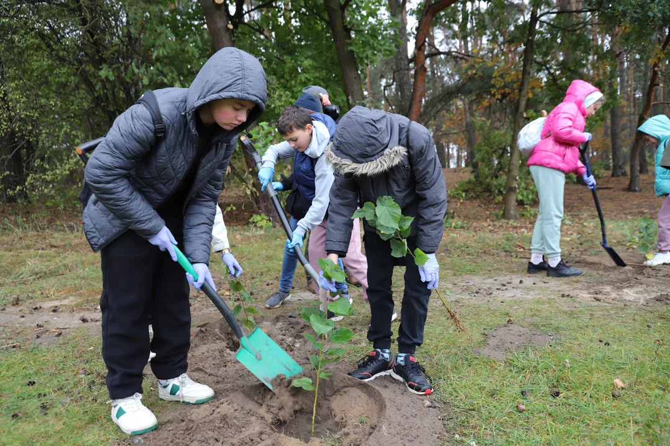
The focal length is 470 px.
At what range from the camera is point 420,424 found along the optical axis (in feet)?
8.18

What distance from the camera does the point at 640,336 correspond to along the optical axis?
3.39 metres

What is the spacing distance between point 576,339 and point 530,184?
27.7 feet

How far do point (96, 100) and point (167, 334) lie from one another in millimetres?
9163

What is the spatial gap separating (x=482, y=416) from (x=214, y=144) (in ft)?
6.61

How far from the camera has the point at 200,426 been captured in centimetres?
245

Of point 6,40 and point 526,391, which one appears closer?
point 526,391

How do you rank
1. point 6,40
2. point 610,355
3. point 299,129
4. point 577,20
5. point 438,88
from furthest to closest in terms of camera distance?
1. point 438,88
2. point 577,20
3. point 6,40
4. point 299,129
5. point 610,355

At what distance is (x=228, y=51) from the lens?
2.16m

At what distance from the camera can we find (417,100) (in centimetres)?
889

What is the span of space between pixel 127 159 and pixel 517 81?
11198 millimetres

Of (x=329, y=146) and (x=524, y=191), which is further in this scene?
(x=524, y=191)

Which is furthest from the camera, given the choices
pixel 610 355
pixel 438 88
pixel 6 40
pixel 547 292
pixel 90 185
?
pixel 438 88

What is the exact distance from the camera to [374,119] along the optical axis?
2463mm

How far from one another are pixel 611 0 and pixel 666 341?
7030mm

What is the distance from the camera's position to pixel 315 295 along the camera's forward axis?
17.0 feet

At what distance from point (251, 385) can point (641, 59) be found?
10902mm

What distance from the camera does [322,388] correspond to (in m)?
2.84

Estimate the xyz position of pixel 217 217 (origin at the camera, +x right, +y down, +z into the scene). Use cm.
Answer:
(-78, -4, 312)

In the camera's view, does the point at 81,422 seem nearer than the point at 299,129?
Yes

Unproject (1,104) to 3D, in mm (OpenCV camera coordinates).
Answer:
(-6018, -2133, 8523)

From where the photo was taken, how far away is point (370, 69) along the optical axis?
87.0 ft

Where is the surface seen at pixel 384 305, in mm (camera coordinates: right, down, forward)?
(314, 521, 2971)
